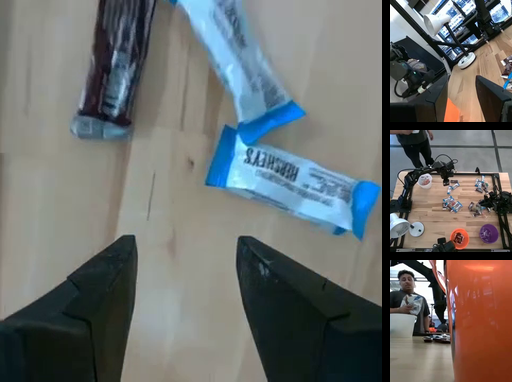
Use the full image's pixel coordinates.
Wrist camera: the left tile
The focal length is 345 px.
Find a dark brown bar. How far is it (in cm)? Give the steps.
Location: (117, 65)
Edge pixels: (90, 63), (140, 74)
Size in the image = √((140 − 90)² + (74 − 63)²) = 51 px
Actual size ≈ 2.5 cm
Depth = focal length × actual size ÷ size in the image = 345 × 2.5 ÷ 51 = 16.9 cm
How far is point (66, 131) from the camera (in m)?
0.183
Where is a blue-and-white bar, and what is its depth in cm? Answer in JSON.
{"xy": [292, 183], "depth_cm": 17.6}
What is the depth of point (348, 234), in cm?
19.6
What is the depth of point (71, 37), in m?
0.176
